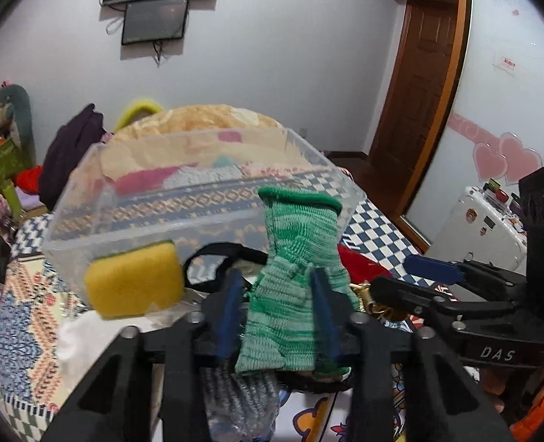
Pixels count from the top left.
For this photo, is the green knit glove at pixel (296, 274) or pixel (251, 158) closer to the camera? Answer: The green knit glove at pixel (296, 274).
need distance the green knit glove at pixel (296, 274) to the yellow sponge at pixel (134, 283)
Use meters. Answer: 0.088 m.
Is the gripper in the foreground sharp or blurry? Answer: Blurry
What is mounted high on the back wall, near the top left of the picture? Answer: A dark flat screen
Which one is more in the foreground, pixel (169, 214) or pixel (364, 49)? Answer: Pixel (169, 214).
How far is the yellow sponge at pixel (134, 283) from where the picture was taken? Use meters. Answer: 0.104 m.
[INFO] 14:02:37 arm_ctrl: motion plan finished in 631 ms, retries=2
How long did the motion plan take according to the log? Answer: 631 ms
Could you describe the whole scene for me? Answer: A robot gripper reaches over a cluttered table with a checkered cloth, where a green knitted item, a yellow block and a clear plastic container sit among other things. Behind the table are a pale wall with a dark screen and a brown door. Pink heart shapes decorate the wall on the right.
